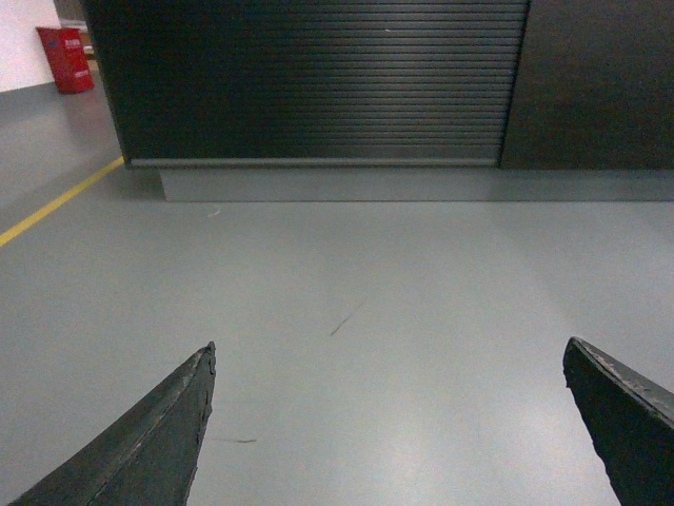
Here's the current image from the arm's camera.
### Depth estimate for the spot at pixel (119, 448), please. (Unit: feet)
The depth at the spot at pixel (119, 448) is 0.2 ft.

### Depth estimate for the checkout at (316, 78), please. (Unit: feet)
The depth at the checkout at (316, 78) is 4.6 ft.

### Depth estimate for the spot at pixel (594, 374), please. (Unit: feet)
The depth at the spot at pixel (594, 374) is 0.3 ft.

### Depth estimate for the spot at pixel (257, 56), please. (Unit: feet)
The depth at the spot at pixel (257, 56) is 4.5 ft.

### Depth estimate for the spot at pixel (381, 158), please. (Unit: feet)
The depth at the spot at pixel (381, 158) is 5.0 ft.

### Depth estimate for the spot at pixel (8, 241), please. (Unit: feet)
The depth at the spot at pixel (8, 241) is 4.6 ft.

### I'd like the distance from the camera to the spot at pixel (424, 128). (Unit: feet)
The camera sees the spot at pixel (424, 128) at a depth of 4.8 ft.

### Can you estimate how far the spot at pixel (119, 448) is from the spot at pixel (424, 128)? (Unit: feet)
A straight line from the spot at pixel (424, 128) to the spot at pixel (119, 448) would be 5.0 ft long.

